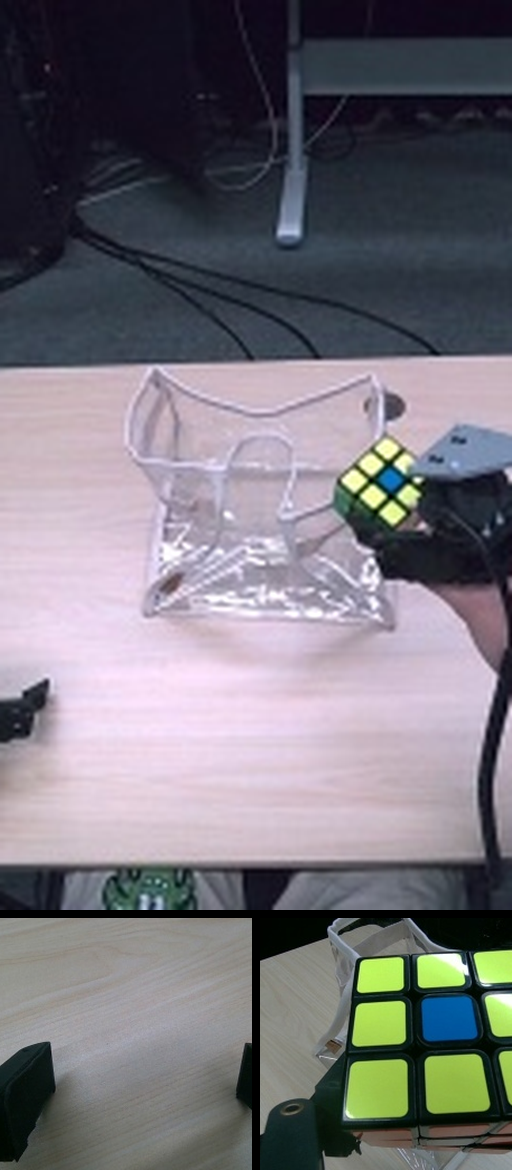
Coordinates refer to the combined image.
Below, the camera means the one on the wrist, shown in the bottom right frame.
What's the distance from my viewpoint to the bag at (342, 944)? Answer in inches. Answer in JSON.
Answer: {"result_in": 9.4}
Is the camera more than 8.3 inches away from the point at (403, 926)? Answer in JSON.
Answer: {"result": true}
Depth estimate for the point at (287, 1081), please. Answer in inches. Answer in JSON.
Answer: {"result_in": 13.8}
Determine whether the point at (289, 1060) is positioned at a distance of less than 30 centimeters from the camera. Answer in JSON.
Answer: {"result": false}
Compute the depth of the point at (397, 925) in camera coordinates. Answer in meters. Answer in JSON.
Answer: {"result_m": 0.310}
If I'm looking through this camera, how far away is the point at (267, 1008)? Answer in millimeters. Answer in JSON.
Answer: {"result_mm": 448}
